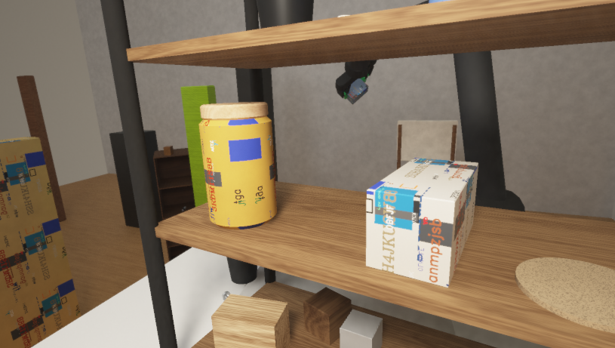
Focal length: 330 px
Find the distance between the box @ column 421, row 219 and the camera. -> 0.242 m
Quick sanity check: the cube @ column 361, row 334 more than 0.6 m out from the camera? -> no
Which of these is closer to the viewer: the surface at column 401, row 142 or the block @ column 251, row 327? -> the block @ column 251, row 327
